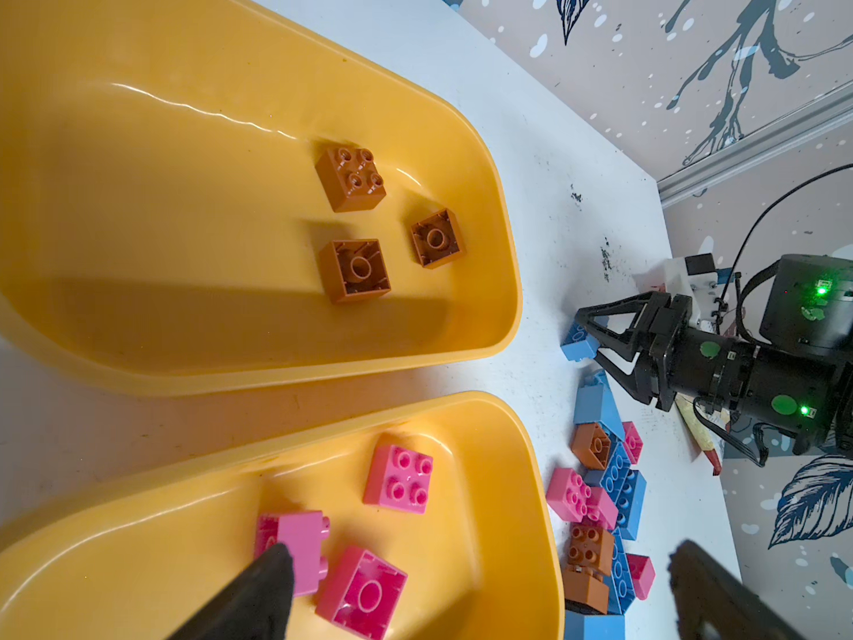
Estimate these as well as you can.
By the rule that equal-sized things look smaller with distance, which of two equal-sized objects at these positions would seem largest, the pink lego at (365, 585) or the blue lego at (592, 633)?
The pink lego
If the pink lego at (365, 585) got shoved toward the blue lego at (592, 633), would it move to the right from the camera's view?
Yes
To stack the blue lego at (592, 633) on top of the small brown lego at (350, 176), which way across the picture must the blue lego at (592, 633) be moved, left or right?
Left
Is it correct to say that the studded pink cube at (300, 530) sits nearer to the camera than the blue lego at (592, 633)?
Yes
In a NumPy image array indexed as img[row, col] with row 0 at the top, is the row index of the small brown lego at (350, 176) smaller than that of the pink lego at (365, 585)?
Yes
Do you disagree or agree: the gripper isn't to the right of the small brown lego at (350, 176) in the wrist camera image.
Disagree
